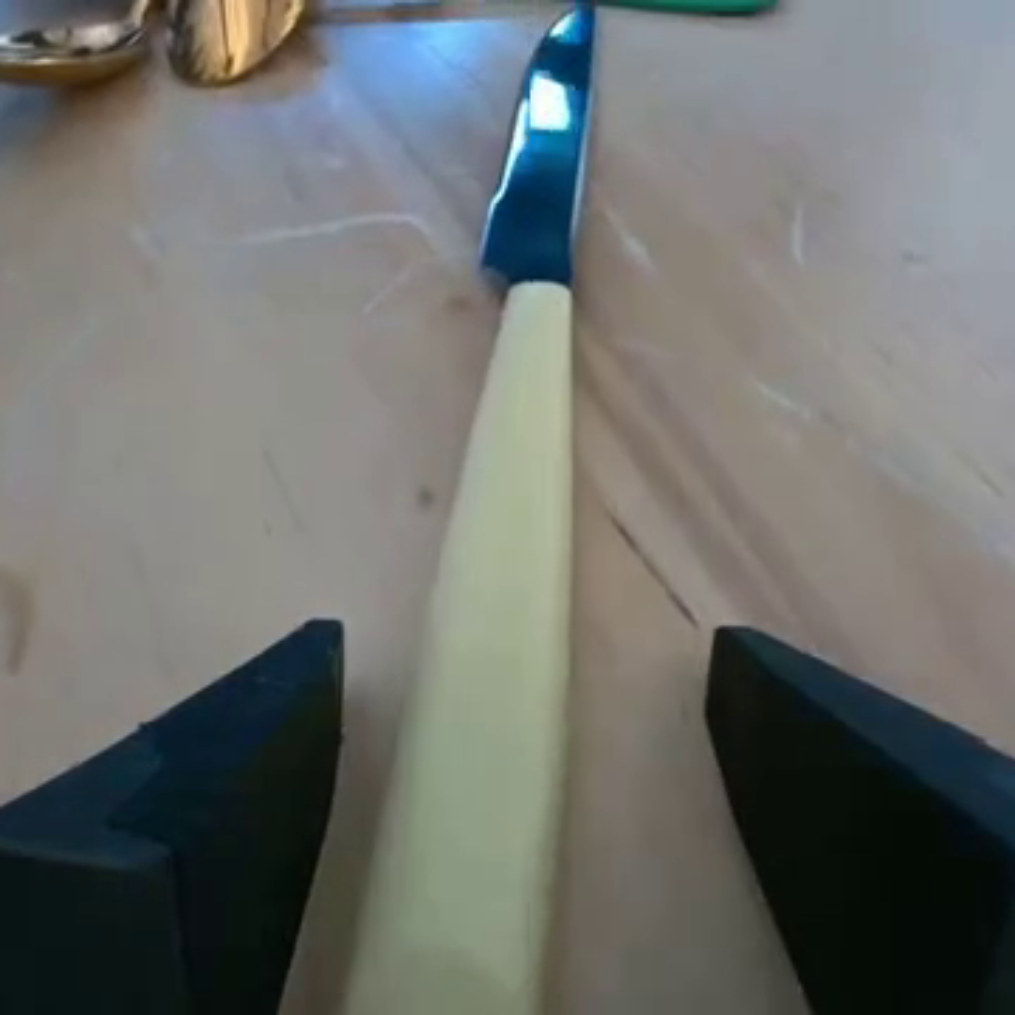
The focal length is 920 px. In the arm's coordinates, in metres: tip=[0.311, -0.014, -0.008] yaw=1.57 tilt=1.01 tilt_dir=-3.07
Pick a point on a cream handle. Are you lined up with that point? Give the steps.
Cream handle: at (508, 565)
Going straight down, the gripper lands at: (532, 676)
Offset right in the image: about -0.002 m
Offset up in the image: about 0.006 m
Image right, in the arm's axes = (cos(yaw), sin(yaw)) = (cos(1.57), sin(1.57)) = (0.001, 1.000)
Image up, in the arm's axes = (-sin(yaw), cos(yaw)) = (-1.000, 0.001)
Move = offset right * image right + offset up * image up = -0.002 * (0.001, 1.000) + 0.006 * (-1.000, 0.001) = (-0.006, -0.002) m
Goal = tip + move = (0.311, -0.014) + (-0.006, -0.002) = (0.305, -0.016) m
Distance to move = sqrt((-0.006)^2 + (-0.002)^2) = 0.006 m
Lined up (within 0.02 m)? 0.006 < 0.02, so yes
